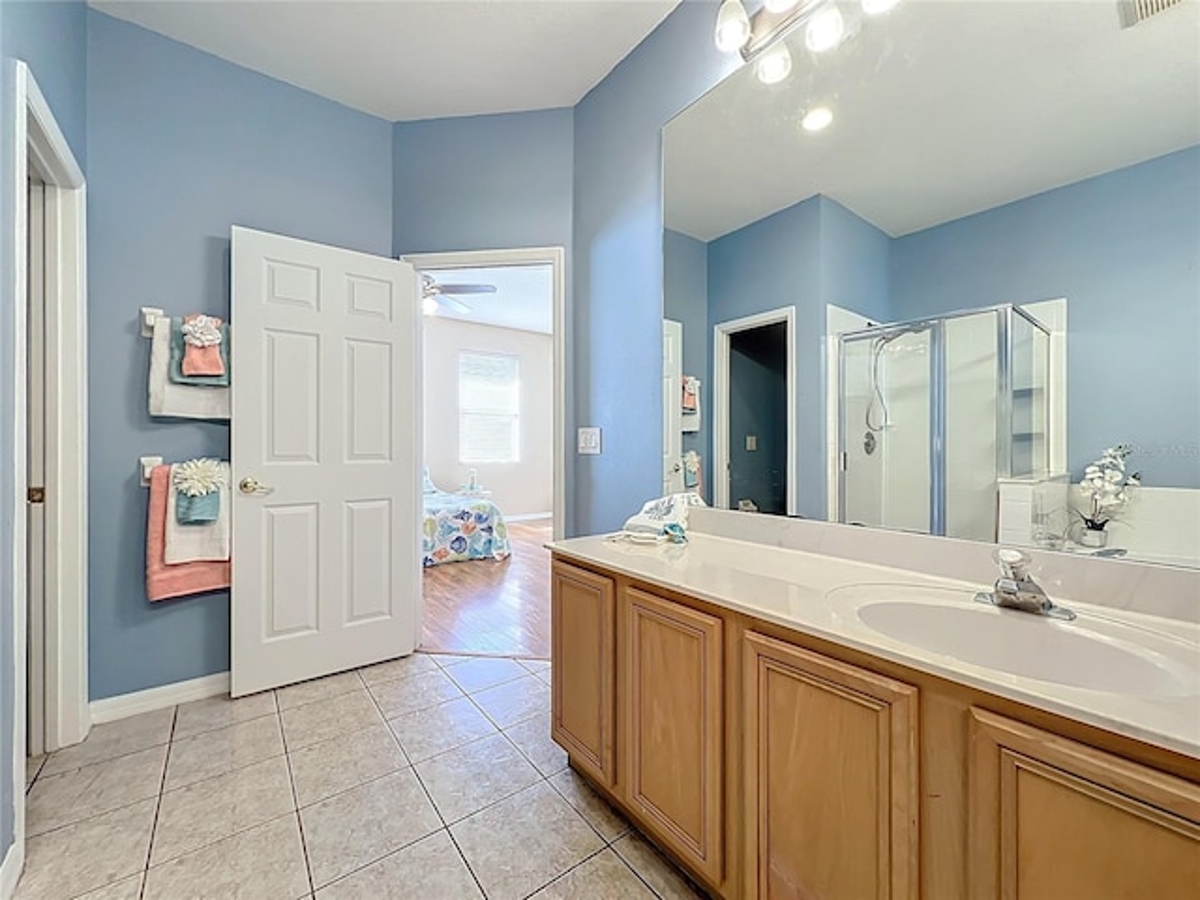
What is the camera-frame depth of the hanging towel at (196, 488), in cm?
210.0
